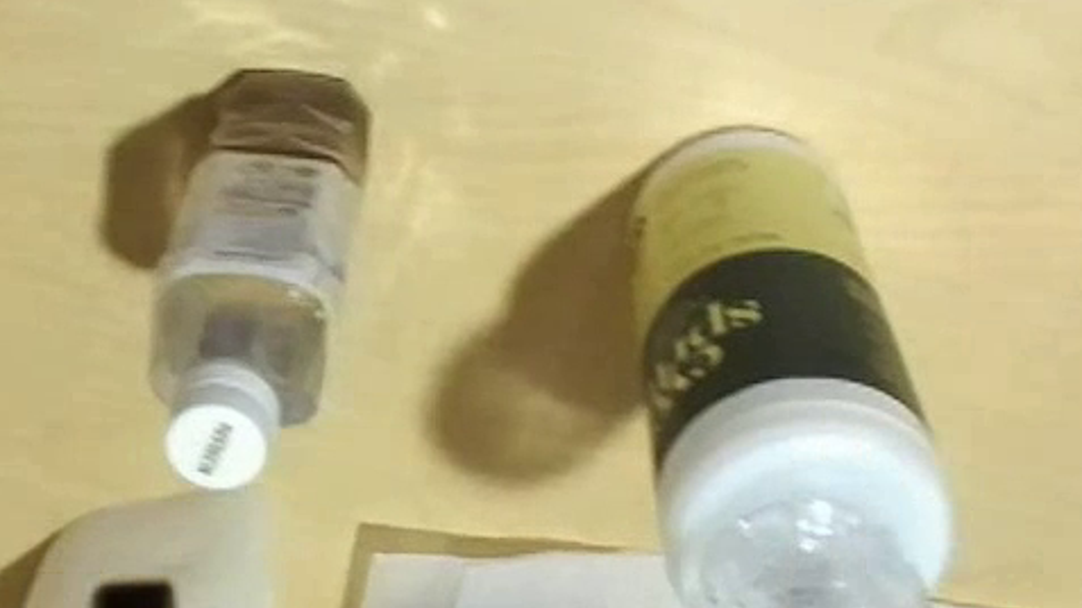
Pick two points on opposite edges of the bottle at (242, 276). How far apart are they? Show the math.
Physical size ≈ 5.6 cm
Edge pixels: (163, 261), (341, 296)
Size in pixels = √((341 - 163)² + (296 - 261)²) = 181 px
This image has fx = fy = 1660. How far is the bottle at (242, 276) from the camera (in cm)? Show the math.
Distance from the camera = focal length × physical size / size in pixels = 1660 × 5.6 / 181 = 51.4 cm
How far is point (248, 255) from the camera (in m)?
0.511
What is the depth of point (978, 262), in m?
0.660
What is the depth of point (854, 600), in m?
0.437
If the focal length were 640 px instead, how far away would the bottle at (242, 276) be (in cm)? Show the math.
Distance from the camera = focal length × physical size / size in pixels = 640 × 5.6 / 181 = 19.8 cm
